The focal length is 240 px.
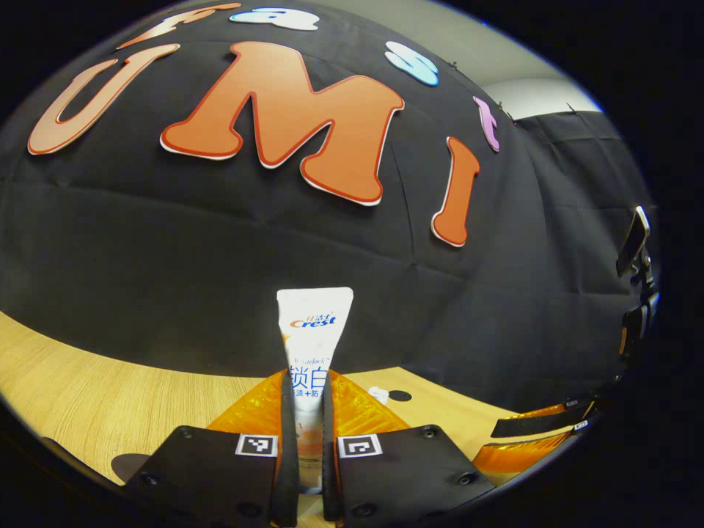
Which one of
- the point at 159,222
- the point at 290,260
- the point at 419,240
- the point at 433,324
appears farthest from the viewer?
the point at 433,324

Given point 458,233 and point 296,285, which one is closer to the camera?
point 296,285

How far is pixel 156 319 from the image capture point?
262mm

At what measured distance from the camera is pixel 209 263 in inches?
11.52

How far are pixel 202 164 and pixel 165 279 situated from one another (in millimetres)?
199

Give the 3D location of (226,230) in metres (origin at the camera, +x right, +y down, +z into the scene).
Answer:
(-0.175, -0.056, 0.296)

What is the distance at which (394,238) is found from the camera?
447 millimetres

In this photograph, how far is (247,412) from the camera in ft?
0.240

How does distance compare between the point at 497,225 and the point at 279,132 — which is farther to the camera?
the point at 497,225

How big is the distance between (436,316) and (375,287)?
0.792 ft

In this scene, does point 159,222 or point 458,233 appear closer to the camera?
point 159,222

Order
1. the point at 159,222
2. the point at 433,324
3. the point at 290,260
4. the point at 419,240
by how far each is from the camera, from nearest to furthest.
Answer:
the point at 159,222, the point at 290,260, the point at 419,240, the point at 433,324

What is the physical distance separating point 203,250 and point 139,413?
0.306 metres

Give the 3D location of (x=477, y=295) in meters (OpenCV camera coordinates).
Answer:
(0.398, 0.104, 0.654)

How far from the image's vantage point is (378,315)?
481mm

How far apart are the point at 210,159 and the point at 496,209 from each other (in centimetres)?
76.4

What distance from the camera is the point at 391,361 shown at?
0.554 metres

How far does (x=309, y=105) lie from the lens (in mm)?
303

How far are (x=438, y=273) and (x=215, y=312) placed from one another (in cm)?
48.4

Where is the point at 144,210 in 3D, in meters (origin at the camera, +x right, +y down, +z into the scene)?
(-0.279, -0.089, 0.221)

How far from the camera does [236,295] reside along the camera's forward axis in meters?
0.325

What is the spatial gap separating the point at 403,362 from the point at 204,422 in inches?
19.87

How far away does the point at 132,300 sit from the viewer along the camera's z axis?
234 mm
